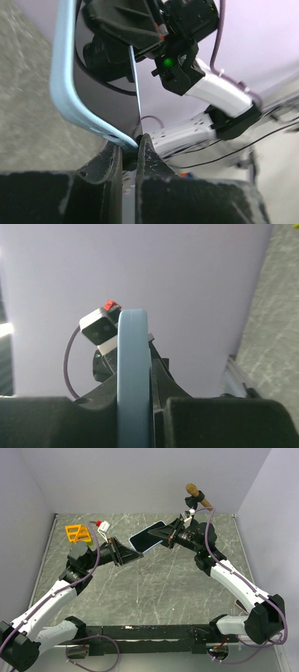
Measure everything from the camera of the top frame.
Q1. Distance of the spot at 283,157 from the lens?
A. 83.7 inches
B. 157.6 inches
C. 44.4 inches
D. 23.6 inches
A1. C

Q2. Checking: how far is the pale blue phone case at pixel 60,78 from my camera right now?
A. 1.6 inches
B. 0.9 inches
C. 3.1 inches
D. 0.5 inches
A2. C

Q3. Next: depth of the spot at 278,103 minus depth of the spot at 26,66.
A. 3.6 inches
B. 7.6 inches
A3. B

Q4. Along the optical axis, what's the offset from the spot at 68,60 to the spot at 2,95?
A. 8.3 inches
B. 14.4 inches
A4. B

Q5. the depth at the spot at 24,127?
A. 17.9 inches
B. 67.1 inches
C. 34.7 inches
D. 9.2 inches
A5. A

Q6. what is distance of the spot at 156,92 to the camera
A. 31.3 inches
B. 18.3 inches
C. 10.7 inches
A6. A

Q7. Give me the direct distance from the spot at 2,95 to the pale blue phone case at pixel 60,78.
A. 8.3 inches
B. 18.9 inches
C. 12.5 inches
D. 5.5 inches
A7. B

